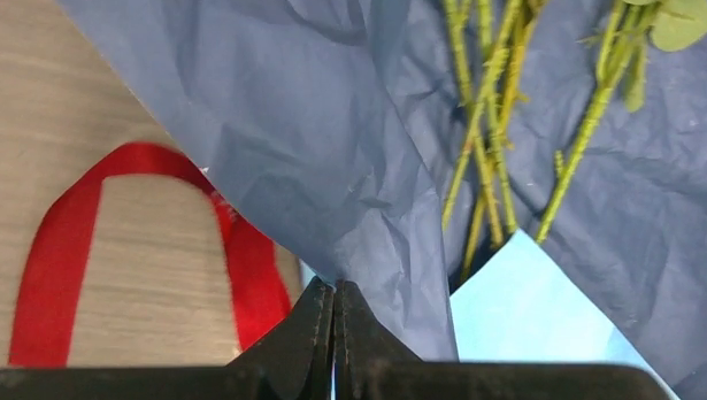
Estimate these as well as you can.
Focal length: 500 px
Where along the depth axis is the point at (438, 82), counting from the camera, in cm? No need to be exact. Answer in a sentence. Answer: From where the picture was taken, the point at (438, 82) is about 25cm away.
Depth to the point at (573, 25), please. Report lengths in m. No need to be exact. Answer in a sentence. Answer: The depth of the point at (573, 25) is 0.25m.
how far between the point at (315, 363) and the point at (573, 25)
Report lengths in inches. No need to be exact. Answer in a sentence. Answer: Taking depth into account, the point at (315, 363) and the point at (573, 25) are 9in apart.
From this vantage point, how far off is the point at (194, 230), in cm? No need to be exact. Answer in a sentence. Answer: Looking through the camera, the point at (194, 230) is about 24cm away.
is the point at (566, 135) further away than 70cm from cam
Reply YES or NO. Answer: NO.
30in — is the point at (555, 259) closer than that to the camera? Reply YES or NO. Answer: YES.
